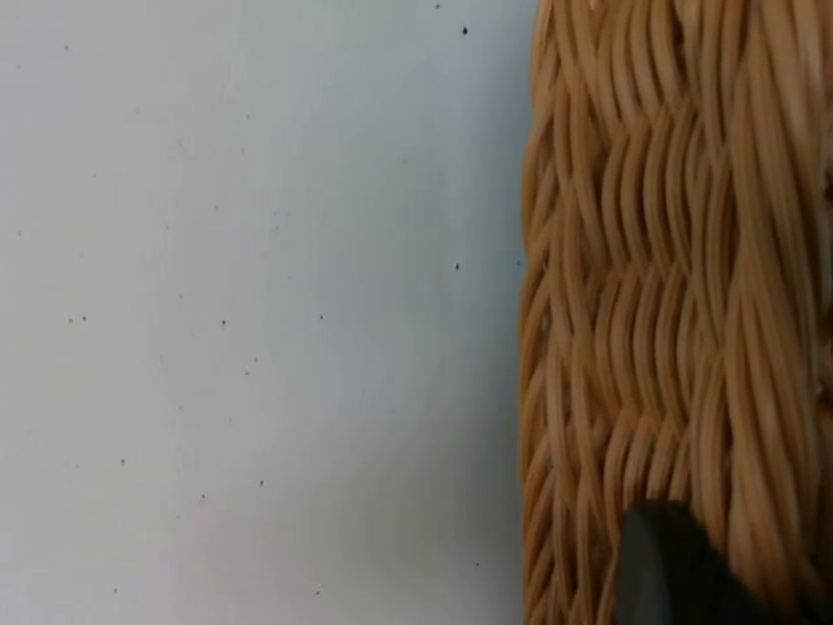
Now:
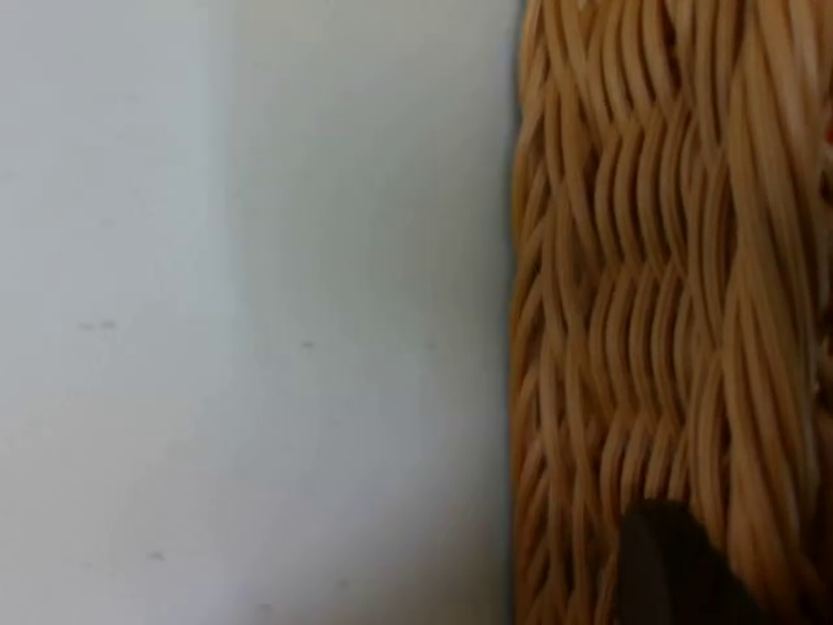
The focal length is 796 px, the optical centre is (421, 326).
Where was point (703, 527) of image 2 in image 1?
on the gripper
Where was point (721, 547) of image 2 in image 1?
on the gripper
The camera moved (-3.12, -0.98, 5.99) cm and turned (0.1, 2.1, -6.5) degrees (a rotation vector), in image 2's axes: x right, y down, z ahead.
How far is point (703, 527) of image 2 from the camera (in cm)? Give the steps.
In image 1: it moves with the camera, so can't triangulate
Estimated depth ≈ 10.5 cm
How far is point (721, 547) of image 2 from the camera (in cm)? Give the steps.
In image 1: it moves with the camera, so can't triangulate
Estimated depth ≈ 9.7 cm
